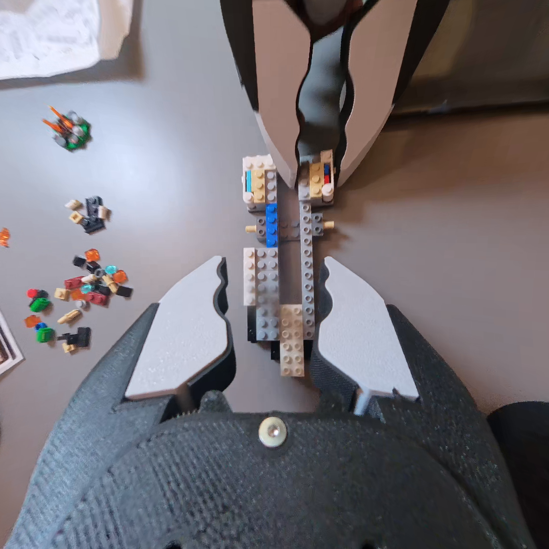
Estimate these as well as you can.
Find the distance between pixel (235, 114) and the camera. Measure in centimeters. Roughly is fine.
Depth: 19 centimeters.
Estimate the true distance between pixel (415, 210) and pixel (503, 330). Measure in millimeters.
Looks like 100 millimeters.
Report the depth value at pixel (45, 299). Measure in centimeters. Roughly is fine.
The depth is 19 centimeters.
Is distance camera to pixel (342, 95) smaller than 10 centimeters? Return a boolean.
False
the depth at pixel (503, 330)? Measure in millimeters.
Close to 157 millimeters.
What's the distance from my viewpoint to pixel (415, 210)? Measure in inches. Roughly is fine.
Pixel (415, 210) sits about 7 inches away.
